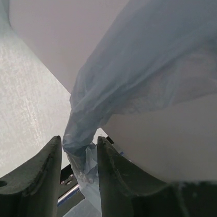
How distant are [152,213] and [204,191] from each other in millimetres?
15

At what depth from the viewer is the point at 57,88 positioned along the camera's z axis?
0.727 feet

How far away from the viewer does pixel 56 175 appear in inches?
4.05

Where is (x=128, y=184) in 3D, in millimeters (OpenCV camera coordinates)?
(6, 23, 69)

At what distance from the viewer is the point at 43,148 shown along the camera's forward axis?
0.11 metres

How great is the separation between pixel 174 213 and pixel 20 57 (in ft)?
0.55

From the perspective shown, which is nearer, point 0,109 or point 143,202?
point 143,202

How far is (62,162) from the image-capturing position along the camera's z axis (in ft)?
1.03

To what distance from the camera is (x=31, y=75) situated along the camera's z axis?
0.19m

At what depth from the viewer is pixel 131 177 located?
0.08m

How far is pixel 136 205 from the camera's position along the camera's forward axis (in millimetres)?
46

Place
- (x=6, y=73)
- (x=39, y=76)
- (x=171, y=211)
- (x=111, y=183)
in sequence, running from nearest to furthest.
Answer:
(x=171, y=211) → (x=111, y=183) → (x=6, y=73) → (x=39, y=76)

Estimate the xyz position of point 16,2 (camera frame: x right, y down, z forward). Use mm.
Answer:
(-59, -68, 136)

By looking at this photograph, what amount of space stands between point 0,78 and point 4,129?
5.5 cm

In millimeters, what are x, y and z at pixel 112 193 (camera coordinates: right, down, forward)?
(1, 27, 71)

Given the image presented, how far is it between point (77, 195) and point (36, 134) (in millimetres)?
221

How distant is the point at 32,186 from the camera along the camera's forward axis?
0.208 feet

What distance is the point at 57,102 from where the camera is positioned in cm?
23.4

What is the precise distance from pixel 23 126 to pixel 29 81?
0.05 meters

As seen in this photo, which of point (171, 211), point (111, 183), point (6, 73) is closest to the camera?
point (171, 211)

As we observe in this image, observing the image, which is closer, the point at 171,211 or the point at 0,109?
the point at 171,211

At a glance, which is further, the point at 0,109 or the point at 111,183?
the point at 0,109

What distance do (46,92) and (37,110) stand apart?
0.02 metres
